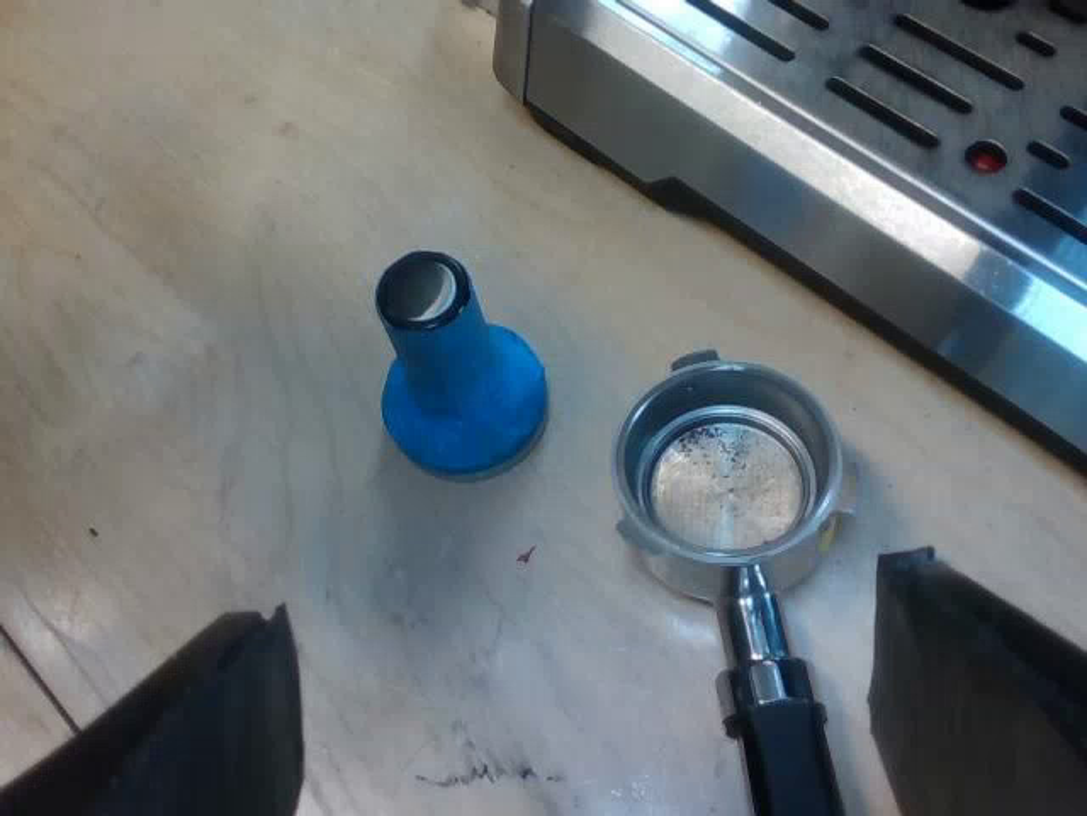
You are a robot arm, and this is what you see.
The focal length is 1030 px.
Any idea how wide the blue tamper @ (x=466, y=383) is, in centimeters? 4.5 cm
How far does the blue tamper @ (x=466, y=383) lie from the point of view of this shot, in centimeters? 28.9 cm
